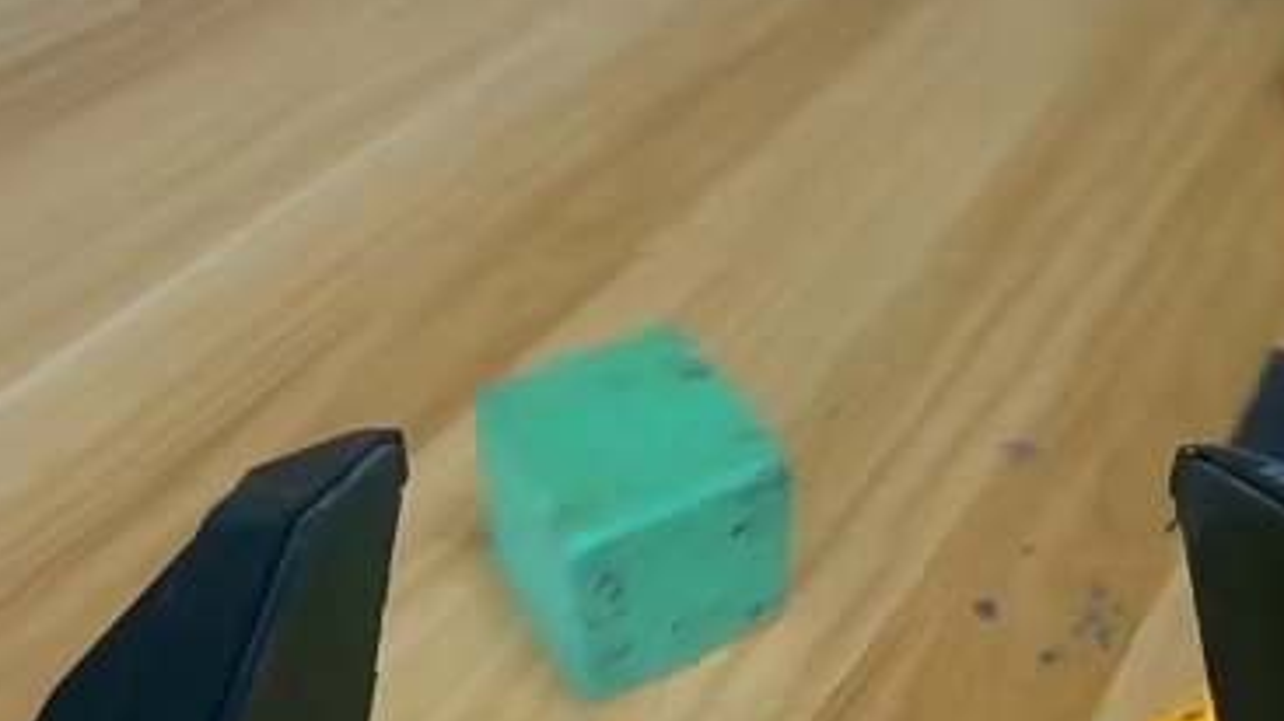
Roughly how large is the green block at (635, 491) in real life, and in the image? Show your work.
Real size: about 5.3 cm
Edge pixels: (579, 355), (702, 653)
Size in pixels = sqrt((702 - 579)^2 + (653 - 355)^2) = 322 px
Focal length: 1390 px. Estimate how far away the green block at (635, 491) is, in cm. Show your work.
Distance = focal length * real size / size in pixels = 1390 * 5.3 / 322 = 22.9 cm
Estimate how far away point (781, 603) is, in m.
0.238
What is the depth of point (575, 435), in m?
0.218
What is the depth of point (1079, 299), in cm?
30.9
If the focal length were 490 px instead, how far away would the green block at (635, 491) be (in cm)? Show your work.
Distance = focal length * real size / size in pixels = 490 * 5.3 / 322 = 8.1 cm
